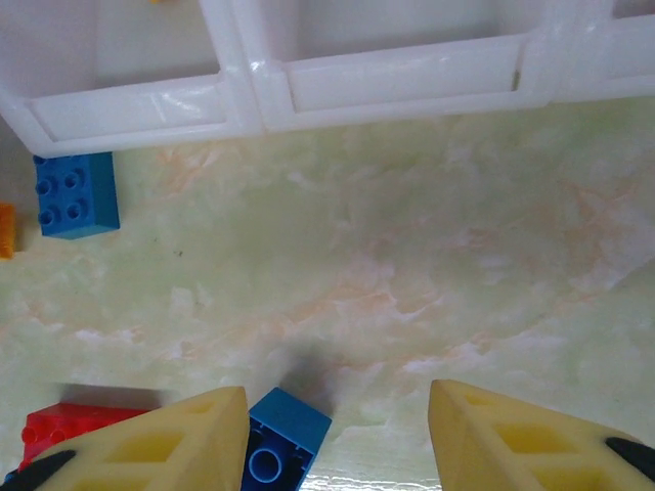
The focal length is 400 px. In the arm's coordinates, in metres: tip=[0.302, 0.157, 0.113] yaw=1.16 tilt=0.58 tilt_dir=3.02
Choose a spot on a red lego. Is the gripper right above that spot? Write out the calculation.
Red lego: pixel (62, 421)
Going straight down, the gripper lands at: (375, 347)
Offset right in the image ≈ -0.153 m
Offset up in the image ≈ -0.035 m
Image right, in the arm's axes = (cos(yaw), sin(yaw)) = (cos(1.16), sin(1.16)) = (0.399, 0.917)
Image up, in the arm's axes = (-sin(yaw), cos(yaw)) = (-0.917, 0.399)
Move = offset right · image right + offset up · image up = -0.153 · (0.399, 0.917) + (-0.035) · (-0.917, 0.399) = (-0.029, -0.154) m
Target = tip + move = (0.302, 0.157) + (-0.029, -0.154) = (0.273, 0.003) m
Length of the move = √((-0.029)² + (-0.154)²) = 0.157 m
Lined up (within 0.02 m)? 0.157 ≥ 0.02, so no
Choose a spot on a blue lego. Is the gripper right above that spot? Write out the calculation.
Blue lego: pixel (76, 188)
Going straight down, the gripper lands at: (375, 347)
Offset right in the image ≈ -0.147 m
Offset up in the image ≈ 0.081 m
Image right, in the arm's axes = (cos(yaw), sin(yaw)) = (cos(1.16), sin(1.16)) = (0.399, 0.917)
Image up, in the arm's axes = (-sin(yaw), cos(yaw)) = (-0.917, 0.399)
Move = offset right · image right + offset up · image up = -0.147 · (0.399, 0.917) + 0.081 · (-0.917, 0.399) = (-0.133, -0.102) m
Target = tip + move = (0.302, 0.157) + (-0.133, -0.102) = (0.169, 0.055) m
Length of the move = √((-0.133)² + (-0.102)²) = 0.168 m
Lined up (within 0.02 m)? 0.168 ≥ 0.02, so no
